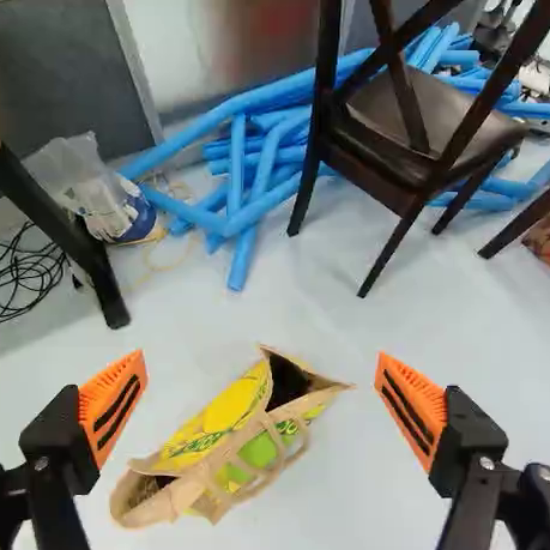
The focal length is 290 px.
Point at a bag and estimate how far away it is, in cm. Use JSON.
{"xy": [235, 446], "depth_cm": 54.4}
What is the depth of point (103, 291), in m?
0.950
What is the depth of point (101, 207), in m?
0.938
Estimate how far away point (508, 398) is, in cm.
85.8
